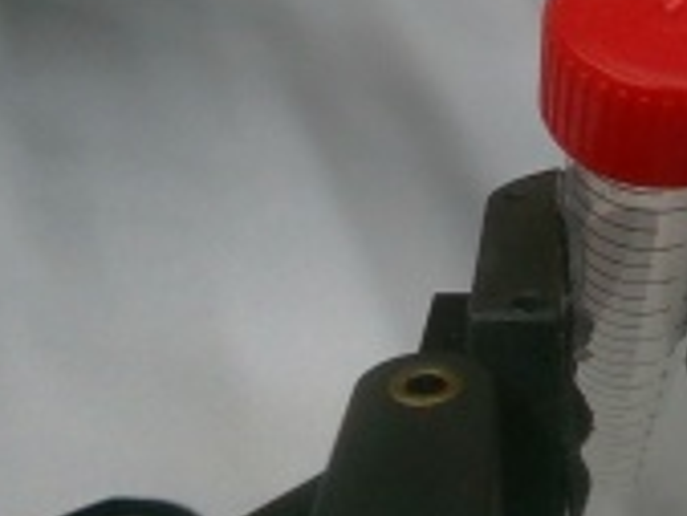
Operator: Could you check which is nearer to the camera, pixel (518, 241) or pixel (530, 136)?
(A) pixel (530, 136) (B) pixel (518, 241)
Robot: (B)
Operator: If I drew a straight line from pixel (58, 160) to pixel (30, 30), how long would it be?
(A) 3.2 cm (B) 12.4 cm (C) 6.3 cm (D) 1.6 cm
Robot: (C)
Operator: I'm trying to tell which is farther from the camera, pixel (58, 160) or pixel (148, 493).
(A) pixel (58, 160) (B) pixel (148, 493)
Robot: (A)
Operator: How much farther from the viewer is pixel (30, 30) than pixel (18, 371)?
(A) 5.1 cm (B) 7.5 cm (C) 3.4 cm (D) 11.1 cm
Robot: (B)
Operator: Where along the depth axis is pixel (79, 164), counting from the camera?
(A) 19.7 cm (B) 28.8 cm
Robot: (B)
Operator: I'd like to know the distance between pixel (148, 493) and pixel (530, 136).
(A) 62.1 cm (B) 29.7 cm (C) 129.8 cm (D) 14.2 cm
Robot: (D)
Operator: What's the spatial distance between pixel (18, 371) and pixel (79, 164)?
(A) 31.3 cm (B) 6.8 cm (C) 14.6 cm
Robot: (B)
